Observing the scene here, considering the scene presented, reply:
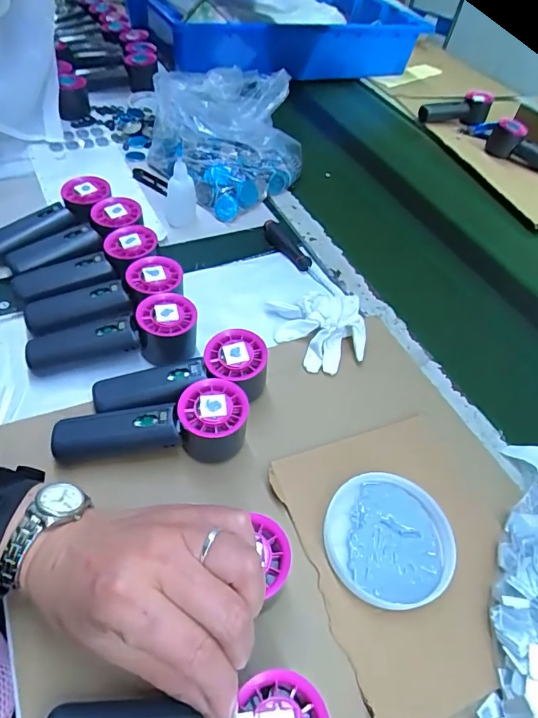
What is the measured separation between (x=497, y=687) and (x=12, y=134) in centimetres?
87.3

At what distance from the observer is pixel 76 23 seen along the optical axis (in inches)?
39.77

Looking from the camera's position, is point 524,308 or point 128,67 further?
point 128,67

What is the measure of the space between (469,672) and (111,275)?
47.0cm

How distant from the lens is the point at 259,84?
27.24 inches

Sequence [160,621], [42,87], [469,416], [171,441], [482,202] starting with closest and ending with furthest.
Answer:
[160,621]
[171,441]
[469,416]
[42,87]
[482,202]

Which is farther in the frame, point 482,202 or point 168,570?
point 482,202

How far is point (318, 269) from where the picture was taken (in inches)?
22.89

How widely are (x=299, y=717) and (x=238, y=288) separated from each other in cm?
41.4

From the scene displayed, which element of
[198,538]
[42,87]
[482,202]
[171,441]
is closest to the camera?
[198,538]

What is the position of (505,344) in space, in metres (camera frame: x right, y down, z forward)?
(0.419, -0.026, 0.806)

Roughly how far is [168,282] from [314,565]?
300 millimetres

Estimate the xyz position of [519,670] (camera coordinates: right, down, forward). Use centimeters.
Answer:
(17.1, 21.3, 31.2)

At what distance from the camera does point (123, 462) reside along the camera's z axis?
1.272 ft

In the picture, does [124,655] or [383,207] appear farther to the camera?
[383,207]

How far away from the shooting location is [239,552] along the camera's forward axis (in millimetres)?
232

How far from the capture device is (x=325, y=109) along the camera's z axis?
0.91m

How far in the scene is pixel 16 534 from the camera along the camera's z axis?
25.9 centimetres

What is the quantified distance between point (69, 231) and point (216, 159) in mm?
251

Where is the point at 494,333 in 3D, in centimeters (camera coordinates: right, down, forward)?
(40.1, -4.5, 81.1)

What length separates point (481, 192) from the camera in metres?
0.82

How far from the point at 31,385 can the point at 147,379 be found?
114 mm

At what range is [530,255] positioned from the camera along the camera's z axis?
0.74 meters
